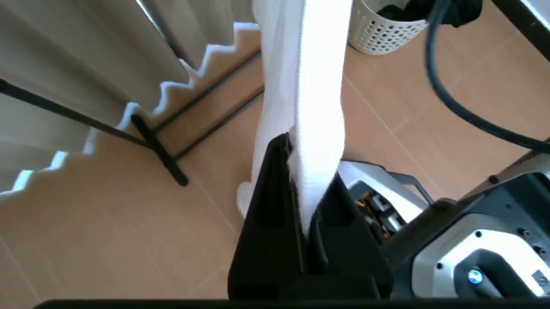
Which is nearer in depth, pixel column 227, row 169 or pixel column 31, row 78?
pixel column 31, row 78

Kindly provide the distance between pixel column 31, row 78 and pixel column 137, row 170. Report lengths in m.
My estimate is 0.56 m.

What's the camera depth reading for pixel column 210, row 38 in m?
The depth is 1.22 m.

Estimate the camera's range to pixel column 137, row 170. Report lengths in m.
Around 1.26 m.

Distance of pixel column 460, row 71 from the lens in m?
I'd say 1.32 m.

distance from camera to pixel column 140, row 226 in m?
It's roughly 1.22 m from the lens.

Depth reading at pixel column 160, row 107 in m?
Looks like 1.29 m.

